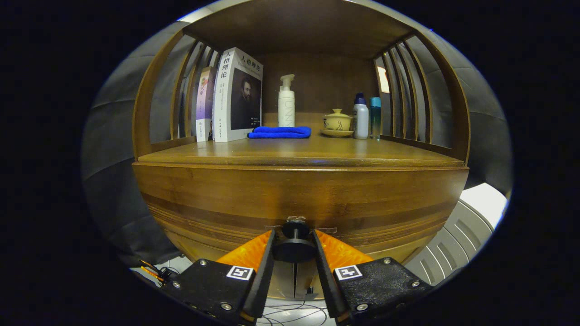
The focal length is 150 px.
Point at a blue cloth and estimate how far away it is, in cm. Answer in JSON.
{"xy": [263, 131], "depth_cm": 33.2}
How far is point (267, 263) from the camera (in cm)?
8.1
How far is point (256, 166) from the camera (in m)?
0.127
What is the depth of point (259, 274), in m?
0.064
